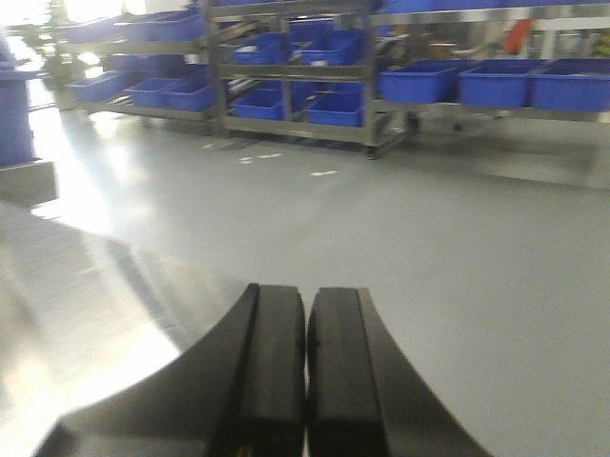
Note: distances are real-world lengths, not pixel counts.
[request] How far are point (168,329) and point (547,210) from each other?
[reply] around 217.1 cm
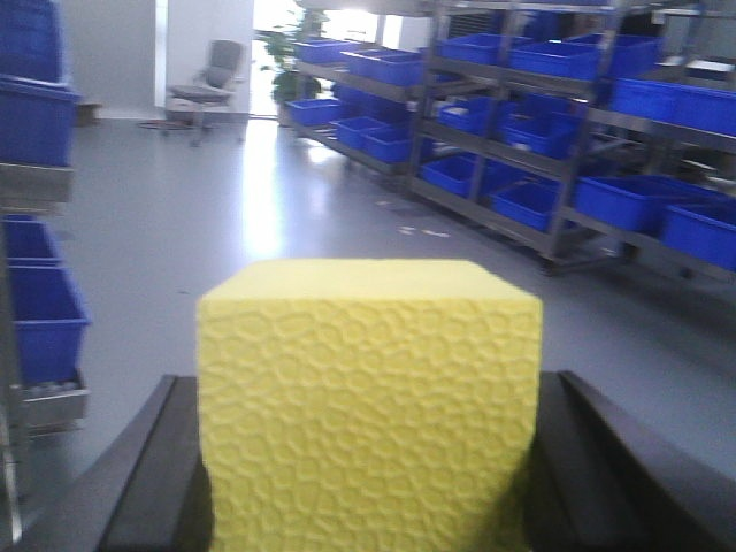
[request] How far are point (529,304) and point (587,219) from each other?
[reply] around 255.9 cm
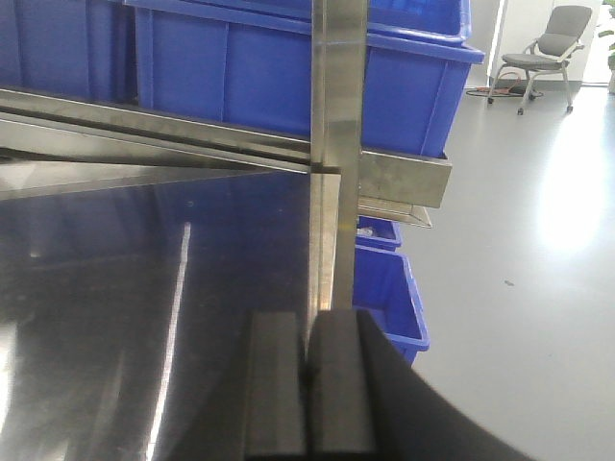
[request] How far are point (551,259) and point (287,42) from each other?
[reply] around 171.0 cm
